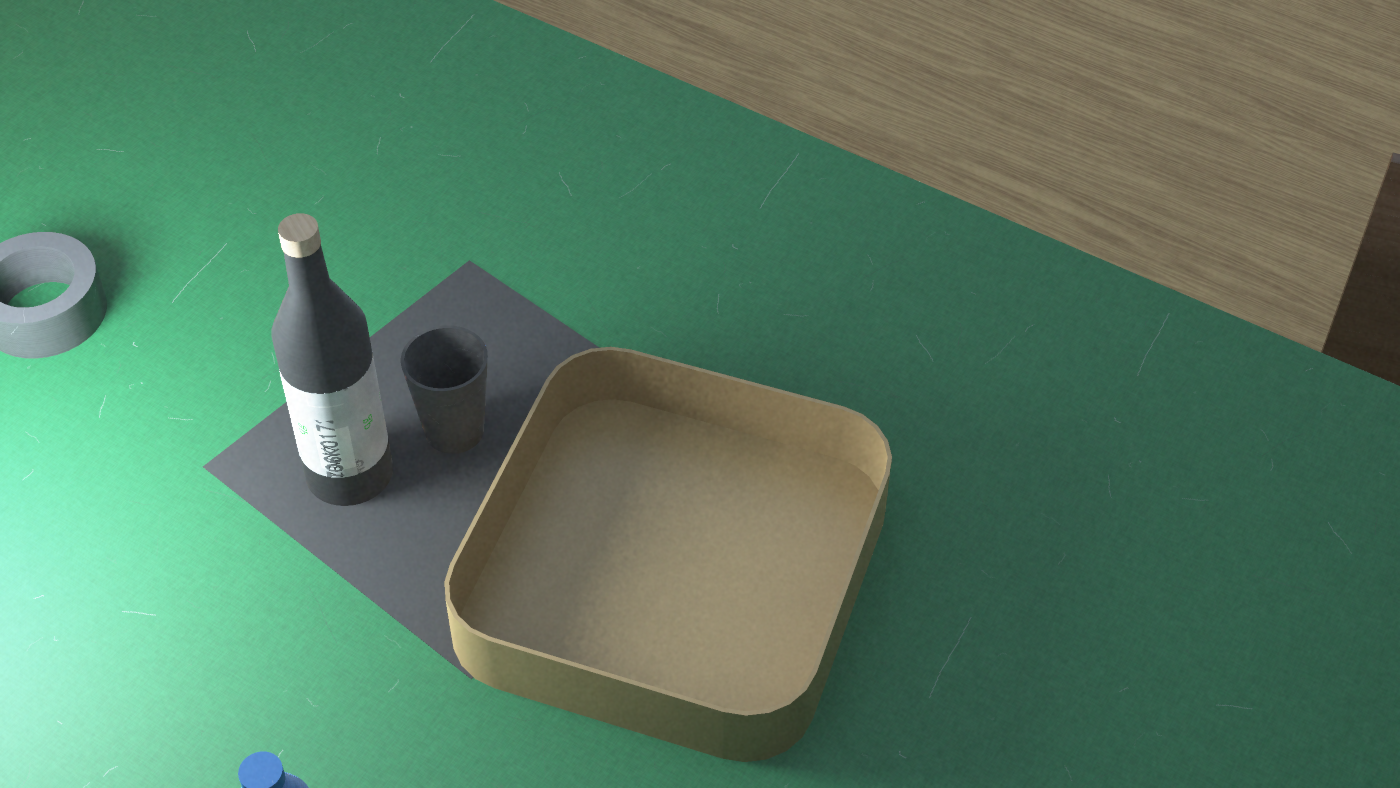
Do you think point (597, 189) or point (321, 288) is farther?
point (597, 189)

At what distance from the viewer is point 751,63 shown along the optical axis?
310.9 centimetres

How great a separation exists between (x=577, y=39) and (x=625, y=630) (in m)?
0.740

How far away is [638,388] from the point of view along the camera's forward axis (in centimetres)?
181.1

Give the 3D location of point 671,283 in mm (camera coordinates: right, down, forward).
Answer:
(-27, -104, 1926)

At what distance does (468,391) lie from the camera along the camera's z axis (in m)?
1.725

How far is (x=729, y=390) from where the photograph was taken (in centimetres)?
176.9

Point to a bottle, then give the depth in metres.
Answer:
[329, 376], 1.628 metres

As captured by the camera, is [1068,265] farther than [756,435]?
Yes

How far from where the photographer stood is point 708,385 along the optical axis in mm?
1774

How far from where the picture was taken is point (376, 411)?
66.97 inches

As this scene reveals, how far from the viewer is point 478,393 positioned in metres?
1.742

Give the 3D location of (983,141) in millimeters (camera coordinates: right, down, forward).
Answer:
(415, -369, 3000)

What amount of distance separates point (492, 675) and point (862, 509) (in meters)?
0.351

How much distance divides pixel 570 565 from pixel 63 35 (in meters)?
0.878

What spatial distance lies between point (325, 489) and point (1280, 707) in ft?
2.645

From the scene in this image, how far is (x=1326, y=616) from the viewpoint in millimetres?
1689

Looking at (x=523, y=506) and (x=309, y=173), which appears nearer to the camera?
(x=523, y=506)
